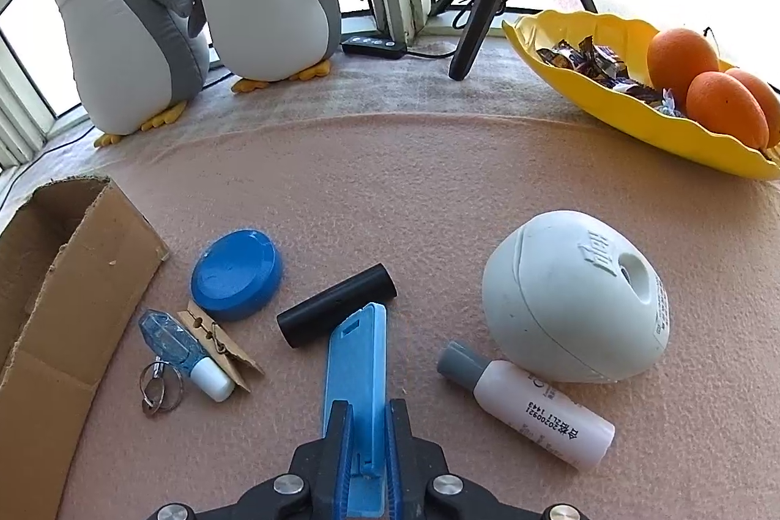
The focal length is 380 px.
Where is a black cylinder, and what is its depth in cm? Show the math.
Pixel: (337, 303)
Opposite edges: (283, 335), (392, 278)
Size in pixels = √((392 - 283)² + (335 - 278)²) = 123 px
Real size ≈ 5.2 cm
Distance = focal length × real size / size in pixels = 380 × 5.2 / 123 = 16.1 cm
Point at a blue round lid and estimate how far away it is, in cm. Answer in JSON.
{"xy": [236, 274], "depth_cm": 17.7}
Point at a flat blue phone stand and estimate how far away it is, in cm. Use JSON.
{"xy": [357, 372], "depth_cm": 13.3}
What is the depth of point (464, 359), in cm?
13.6
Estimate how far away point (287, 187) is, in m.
0.222
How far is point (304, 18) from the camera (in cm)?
25.0
